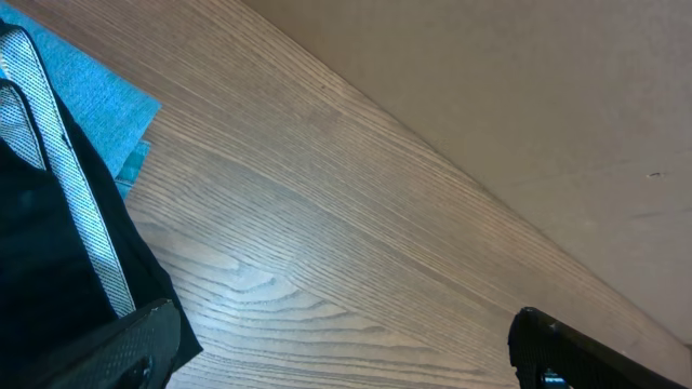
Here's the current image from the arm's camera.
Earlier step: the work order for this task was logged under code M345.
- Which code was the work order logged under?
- The work order was logged under code M345.
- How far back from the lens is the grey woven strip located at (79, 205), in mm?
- 229 millimeters
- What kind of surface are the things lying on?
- They are on a brown surface with a wood-grain pattern.
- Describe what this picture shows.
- A wood-grain surface is seen from above, with a black fabric item with silvery-grey strips and a blue cloth at the left, a plain brownish-grey area at the upper right, and dark gripper fingers at the bottom corners.
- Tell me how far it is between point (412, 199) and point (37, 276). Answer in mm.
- 379 millimeters
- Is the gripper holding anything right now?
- No, the gripper doesn't appear to be holding anything.
